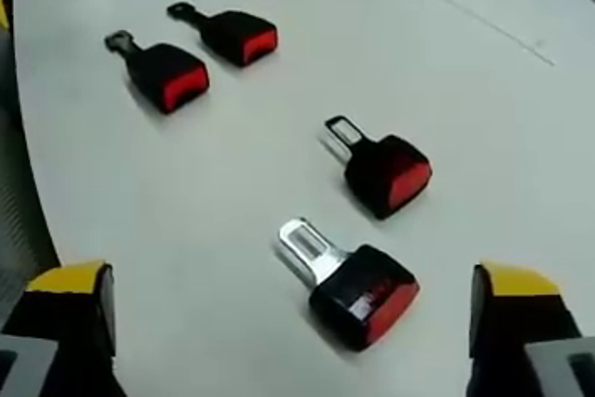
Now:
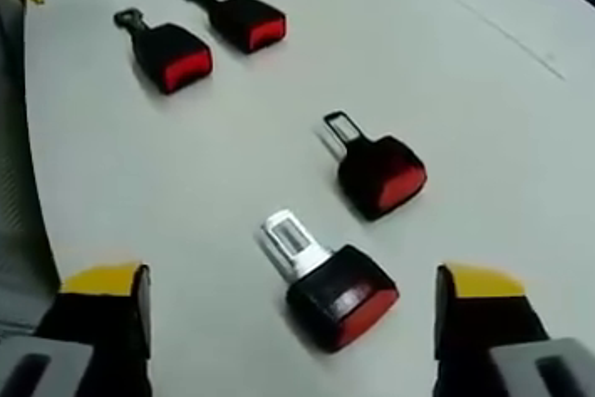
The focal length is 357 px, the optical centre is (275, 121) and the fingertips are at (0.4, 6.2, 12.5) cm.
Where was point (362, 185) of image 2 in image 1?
[370, 185]
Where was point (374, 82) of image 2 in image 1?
[369, 84]
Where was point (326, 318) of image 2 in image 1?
[353, 318]
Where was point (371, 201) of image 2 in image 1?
[381, 200]
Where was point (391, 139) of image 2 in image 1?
[394, 138]
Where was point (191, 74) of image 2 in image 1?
[189, 92]
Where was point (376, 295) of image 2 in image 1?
[397, 291]
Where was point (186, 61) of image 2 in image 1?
[183, 79]
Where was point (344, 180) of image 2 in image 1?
[351, 182]
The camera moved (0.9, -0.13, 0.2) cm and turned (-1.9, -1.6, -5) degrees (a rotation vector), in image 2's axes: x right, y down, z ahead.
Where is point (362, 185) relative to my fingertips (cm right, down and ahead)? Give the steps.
Same point in image 1: (370, 185)
Lens distortion: small
Corrected for the turn = (370, 185) rotated by (1.9, 1.6, 5) degrees = (375, 182)
Parallax in x = 375 - 362 = 13 px
Pixels from centre = 375 - 275 = 100 px
Depth = (focal length × move right - pixels from centre × move ahead) / parallax = (357 × 0.9 - 100 × 0.2) / 13 = (321.3 - 20) / 13 = 301.3 / 13 = 23.2 cm
Right of the camera ≈ 5.8 cm
Down from the camera ≈ 4.3 cm
From the fingertips = (right, down, depth) - fingertips = (5.8, 4.3, 23.2) - (0.4, 6.2, 12.5) = (5.4, -1.9, 10.7) cm
Between the fingers? no
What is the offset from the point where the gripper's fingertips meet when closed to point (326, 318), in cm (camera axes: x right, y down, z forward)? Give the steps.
Same point in image 1: (353, 318)
Lens distortion: too large to triangulate
Depth ≈ 16.2 cm
Right of the camera ≈ 2.6 cm
Down from the camera ≈ 10.1 cm
From the fingertips = (right, down, depth) - fingertips = (2.6, 10.1, 16.2) - (0.4, 6.2, 12.5) = (2.2, 3.9, 3.7) cm
Between the fingers? no
